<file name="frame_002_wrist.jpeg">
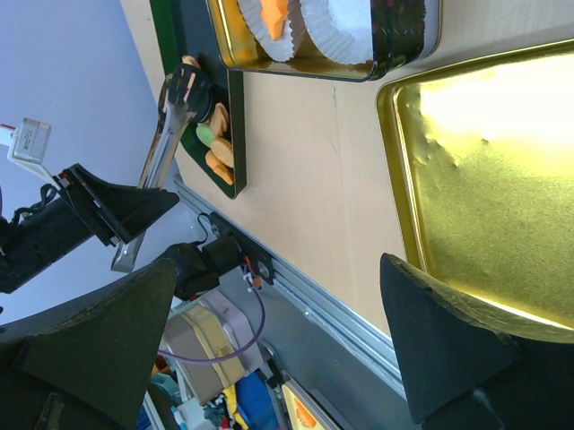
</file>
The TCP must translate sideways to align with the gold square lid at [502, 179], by 13 cm right.
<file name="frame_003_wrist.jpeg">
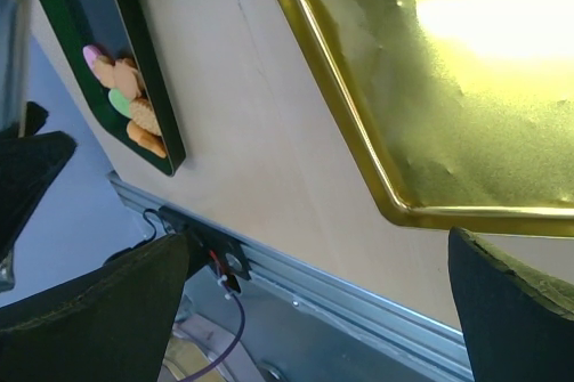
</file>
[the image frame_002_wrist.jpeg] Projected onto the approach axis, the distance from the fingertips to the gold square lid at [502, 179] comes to 7 cm.
